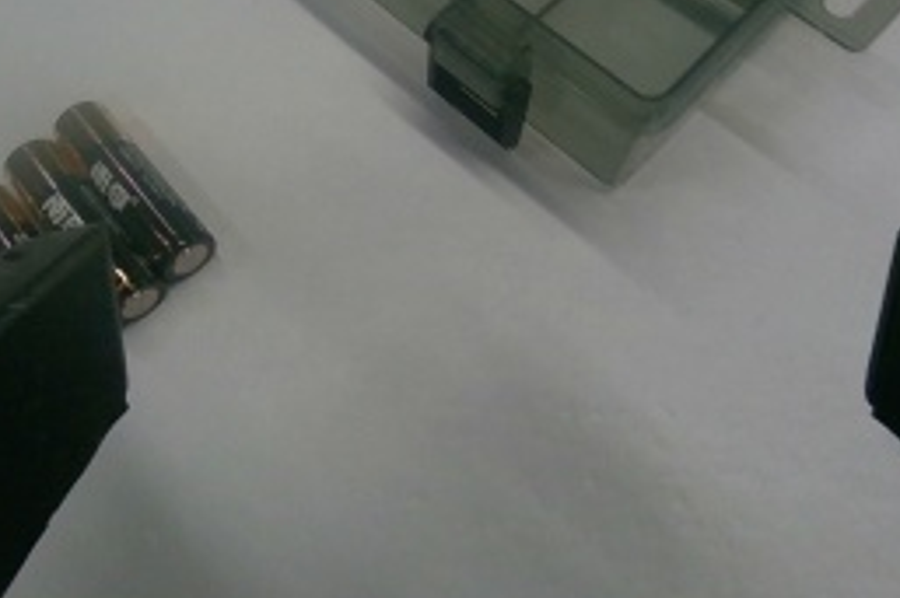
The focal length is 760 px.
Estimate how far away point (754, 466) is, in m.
0.15
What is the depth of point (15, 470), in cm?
6.9
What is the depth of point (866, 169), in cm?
17.9
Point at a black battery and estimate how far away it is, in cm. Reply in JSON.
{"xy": [169, 239], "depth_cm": 16.9}
